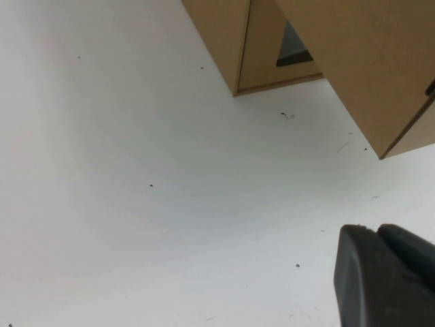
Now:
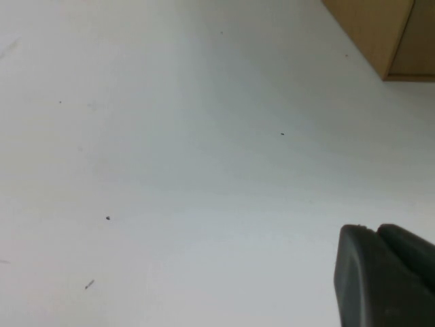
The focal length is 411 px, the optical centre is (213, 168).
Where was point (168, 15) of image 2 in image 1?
[24, 43]
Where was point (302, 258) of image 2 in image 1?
out of view
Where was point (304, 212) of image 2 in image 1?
[183, 280]
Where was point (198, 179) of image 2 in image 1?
[90, 265]
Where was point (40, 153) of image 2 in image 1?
out of view
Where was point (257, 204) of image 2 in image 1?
[145, 281]
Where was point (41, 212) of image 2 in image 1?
out of view
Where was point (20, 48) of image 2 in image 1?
out of view
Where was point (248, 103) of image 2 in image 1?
[124, 159]
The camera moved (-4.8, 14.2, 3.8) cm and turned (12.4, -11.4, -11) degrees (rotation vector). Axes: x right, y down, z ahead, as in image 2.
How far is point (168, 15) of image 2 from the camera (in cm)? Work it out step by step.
Same point in image 1: (24, 43)
Lens distortion: small
Without the rotation = (24, 43) rotated by (-12.4, 11.4, 11) degrees = (138, 117)
Parallax in y = 117 - 15 = 102 px
Pixels from centre = 117 - 168 = -51 px
Depth = (focal length · move down - pixels from centre · move ahead) / parallax = (411 · 14.2 - (-51) · 3.8) / 102 = (5836.2 - (-193.8)) / 102 = 6030 / 102 = 59.1 cm
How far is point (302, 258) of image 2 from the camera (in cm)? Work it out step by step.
Same point in image 1: out of view, so can't triangulate
Estimated depth ≈ 26.5 cm
